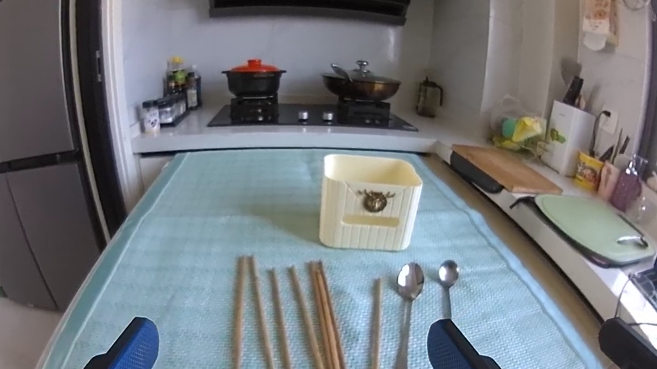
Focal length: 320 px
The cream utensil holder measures 0.156 meters across.
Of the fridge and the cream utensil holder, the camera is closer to the cream utensil holder.
